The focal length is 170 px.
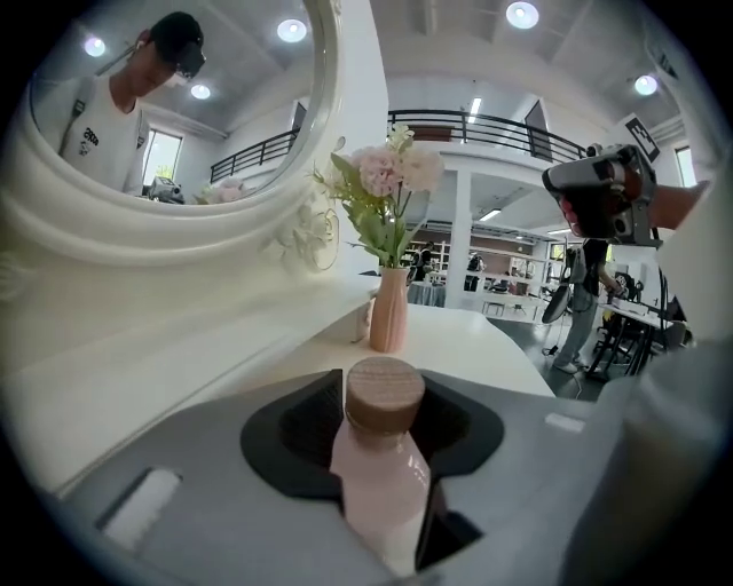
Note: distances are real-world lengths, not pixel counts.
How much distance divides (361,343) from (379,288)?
10.3cm

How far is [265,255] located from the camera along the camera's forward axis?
20.6 centimetres

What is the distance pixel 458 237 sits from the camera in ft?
7.940

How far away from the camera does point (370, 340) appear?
0.919 ft

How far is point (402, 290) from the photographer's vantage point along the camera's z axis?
0.808 ft

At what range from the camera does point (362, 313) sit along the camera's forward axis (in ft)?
0.957

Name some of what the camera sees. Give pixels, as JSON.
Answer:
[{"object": "small container", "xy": [381, 482]}]

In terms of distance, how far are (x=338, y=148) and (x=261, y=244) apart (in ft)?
0.947

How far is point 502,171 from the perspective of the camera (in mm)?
2005

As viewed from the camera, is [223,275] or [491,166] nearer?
[223,275]

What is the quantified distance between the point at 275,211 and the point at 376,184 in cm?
14.0

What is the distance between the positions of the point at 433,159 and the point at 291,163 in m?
0.225

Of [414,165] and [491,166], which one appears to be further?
[491,166]

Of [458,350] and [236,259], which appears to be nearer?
[236,259]

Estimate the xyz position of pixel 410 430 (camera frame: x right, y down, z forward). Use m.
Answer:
(0.022, 0.074, 0.076)

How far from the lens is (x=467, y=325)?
1.296ft

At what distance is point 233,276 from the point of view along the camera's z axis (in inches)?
6.47

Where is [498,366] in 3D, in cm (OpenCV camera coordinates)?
(19.9, 11.6, 21.5)
